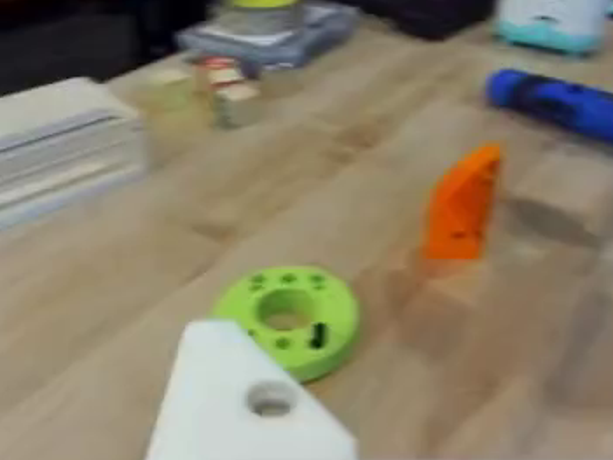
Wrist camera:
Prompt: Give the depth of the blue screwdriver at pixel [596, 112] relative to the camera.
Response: 22.6 inches, roughly.

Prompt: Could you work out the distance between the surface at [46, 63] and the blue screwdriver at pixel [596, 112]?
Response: Roughly 115.5 inches.

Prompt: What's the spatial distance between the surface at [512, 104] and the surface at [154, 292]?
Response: They're about 16.0 inches apart.

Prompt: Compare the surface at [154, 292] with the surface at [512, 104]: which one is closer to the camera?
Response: The surface at [154, 292] is nearer.

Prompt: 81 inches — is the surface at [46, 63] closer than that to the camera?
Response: No.

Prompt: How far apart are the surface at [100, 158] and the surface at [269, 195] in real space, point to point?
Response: roughly 5.7 inches

